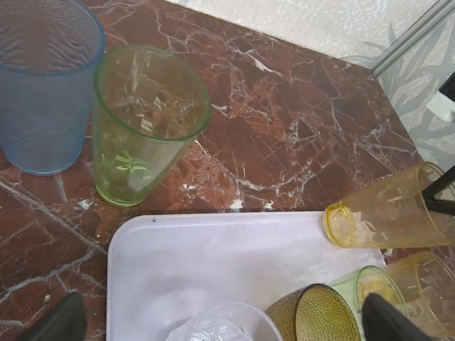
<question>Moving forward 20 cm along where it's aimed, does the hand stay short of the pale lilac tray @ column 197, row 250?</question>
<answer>no</answer>
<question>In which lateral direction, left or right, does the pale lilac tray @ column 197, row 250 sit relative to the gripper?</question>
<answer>left</answer>
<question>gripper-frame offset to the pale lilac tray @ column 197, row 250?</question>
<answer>3.1 cm left, 13.2 cm down, 15.9 cm forward</answer>
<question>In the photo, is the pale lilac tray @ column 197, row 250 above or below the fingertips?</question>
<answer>above</answer>
